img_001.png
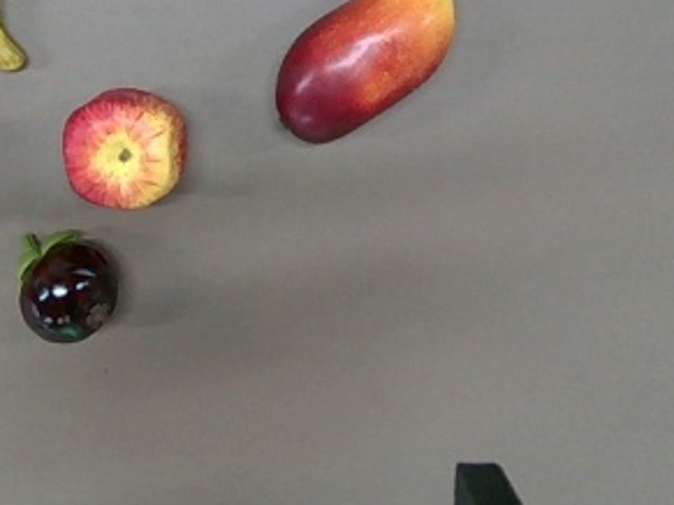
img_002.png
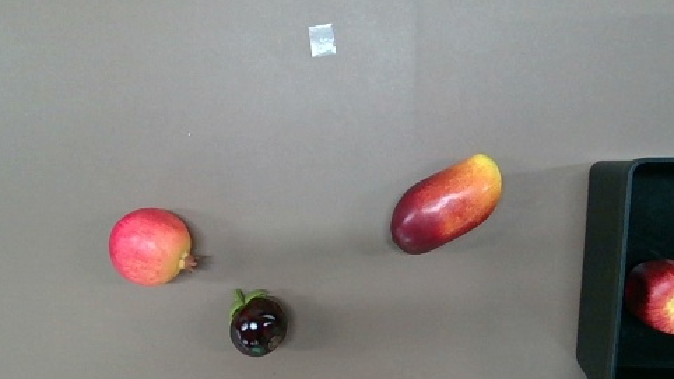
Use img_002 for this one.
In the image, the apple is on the right.
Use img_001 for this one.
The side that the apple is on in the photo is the left.
